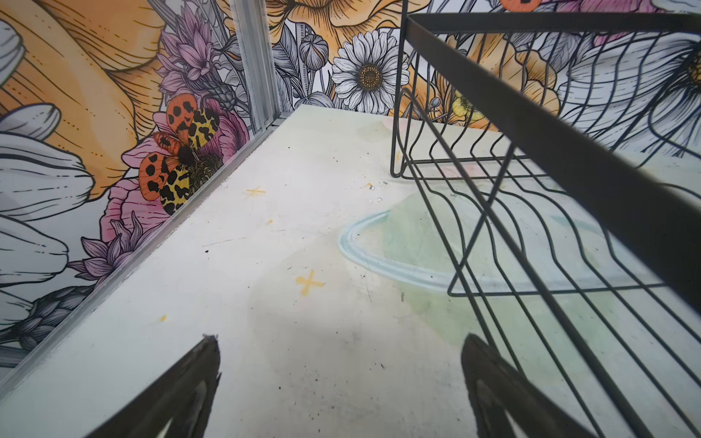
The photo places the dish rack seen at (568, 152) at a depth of 73mm.
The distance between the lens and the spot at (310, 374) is 163mm.
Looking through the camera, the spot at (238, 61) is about 401mm away.
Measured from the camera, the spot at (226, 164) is 417mm away.
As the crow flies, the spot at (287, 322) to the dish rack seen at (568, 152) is 184mm.
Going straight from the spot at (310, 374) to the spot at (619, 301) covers 253mm.
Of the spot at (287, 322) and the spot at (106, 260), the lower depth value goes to the spot at (287, 322).
